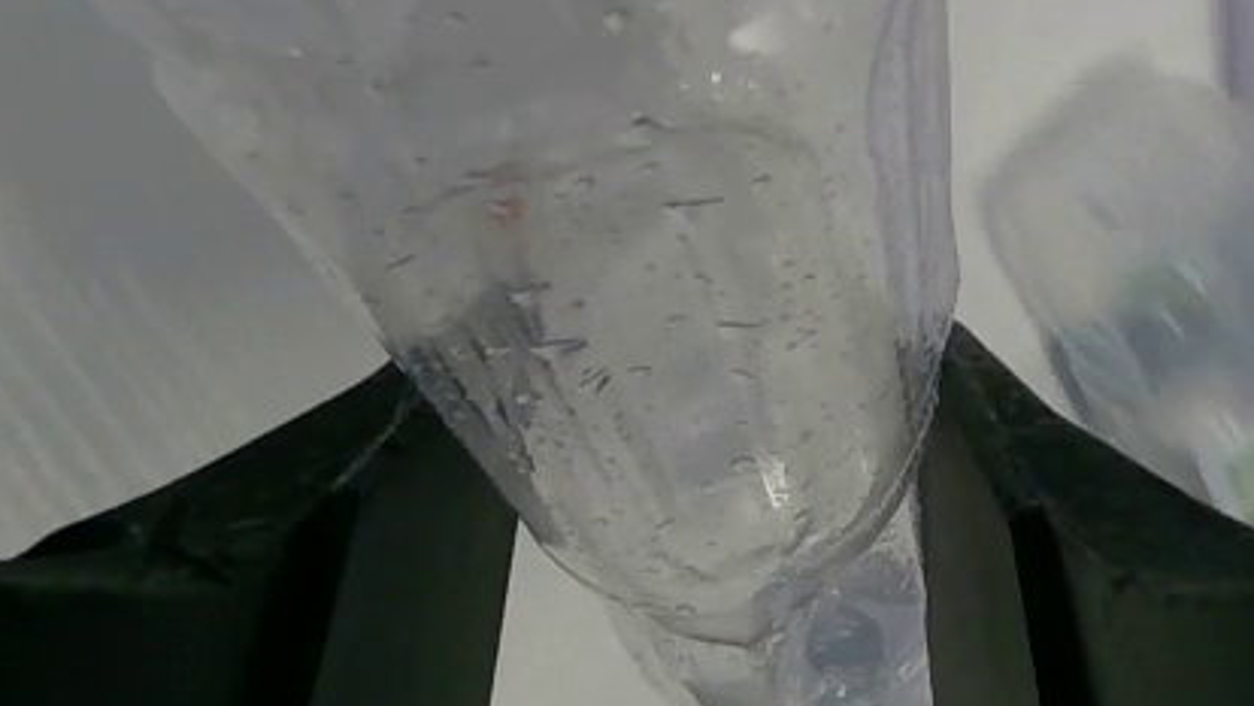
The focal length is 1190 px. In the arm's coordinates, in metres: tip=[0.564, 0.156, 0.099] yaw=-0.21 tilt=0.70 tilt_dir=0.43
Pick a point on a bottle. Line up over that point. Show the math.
Bottle: pixel (1158, 243)
Spot straight below the gripper: (482, 107)
Gap right in the picture ≈ 0.172 m
Gap up in the picture ≈ -0.074 m
Picture right, in the arm's axes = (cos(yaw), sin(yaw)) = (cos(-0.21), sin(-0.21)) = (0.978, -0.208)
Picture up, in the arm's axes = (-sin(yaw), cos(yaw)) = (0.208, 0.978)
Move = gap right * picture right + gap up * picture up = 0.172 * (0.978, -0.208) + (-0.074) * (0.208, 0.978) = (0.153, -0.108) m
Target = tip + move = (0.564, 0.156) + (0.153, -0.108) = (0.717, 0.048) m
Distance to move = sqrt(0.153^2 + (-0.108)^2) = 0.187 m
Lined up before the move (within 0.02 m)? 0.187 >= 0.02, so no
